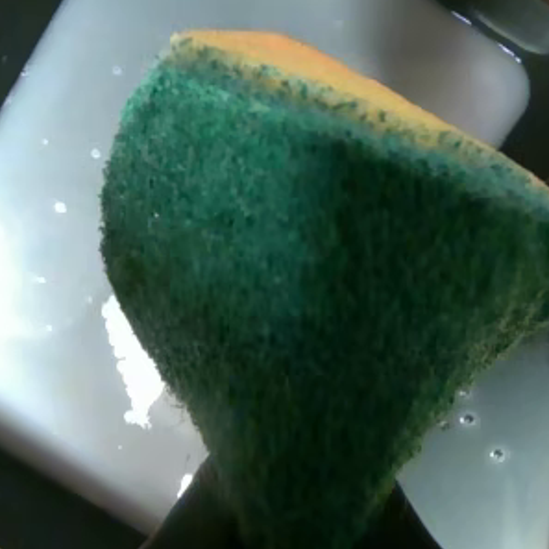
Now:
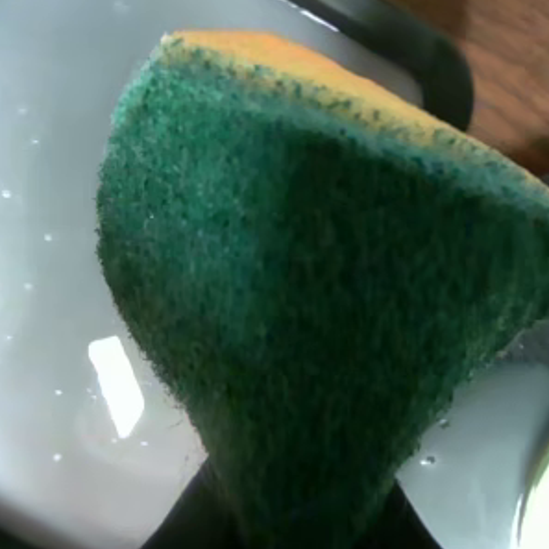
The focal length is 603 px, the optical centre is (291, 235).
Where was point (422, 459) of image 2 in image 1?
[489, 451]
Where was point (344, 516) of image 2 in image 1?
on the gripper
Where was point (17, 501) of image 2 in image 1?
[82, 462]
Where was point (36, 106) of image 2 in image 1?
[131, 68]
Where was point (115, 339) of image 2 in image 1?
hidden
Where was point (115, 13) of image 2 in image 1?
out of view
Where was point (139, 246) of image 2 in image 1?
on the gripper
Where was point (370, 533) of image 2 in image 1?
on the gripper
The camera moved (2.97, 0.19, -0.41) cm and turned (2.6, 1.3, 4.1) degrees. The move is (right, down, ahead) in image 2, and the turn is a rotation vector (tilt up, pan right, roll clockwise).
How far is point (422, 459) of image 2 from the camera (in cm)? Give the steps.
In image 1: (489, 451)
Lens distortion: small
With the camera's turn undone = (489, 451) rotated by (-2.6, -1.3, -4.1) degrees = (493, 466)
Disparity in x = 493 - 422 = 71 px
Pixels from centre = 493 - 291 = 202 px
Depth = (focal length * move right - pixels from centre * move ahead) / disparity = (603 * 2.97 - 202 * (-0.41)) / 71 = (1790.91 - (-82.82)) / 71 = 1873.73 / 71 = 26.4 cm
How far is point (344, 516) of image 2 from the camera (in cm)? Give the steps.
In image 1: it moves with the camera, so can't triangulate
Estimated depth ~ 6.4 cm
